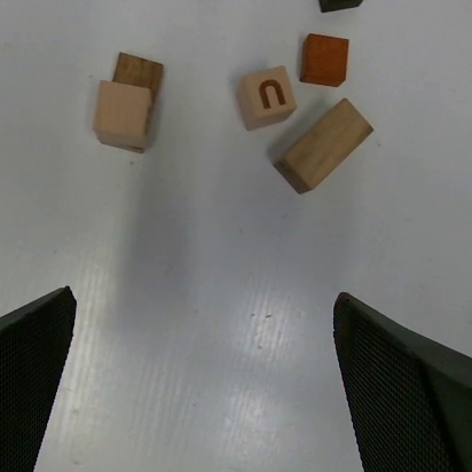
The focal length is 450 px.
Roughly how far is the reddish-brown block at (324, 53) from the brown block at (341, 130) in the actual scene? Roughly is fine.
6 cm
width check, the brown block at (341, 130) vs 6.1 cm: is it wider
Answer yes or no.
no
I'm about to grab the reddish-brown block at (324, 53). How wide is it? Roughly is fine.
3 cm
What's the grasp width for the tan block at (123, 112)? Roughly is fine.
3 cm
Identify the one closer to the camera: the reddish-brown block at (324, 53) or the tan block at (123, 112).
the tan block
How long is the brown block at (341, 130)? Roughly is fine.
6 cm
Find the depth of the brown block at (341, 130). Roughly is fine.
29 cm
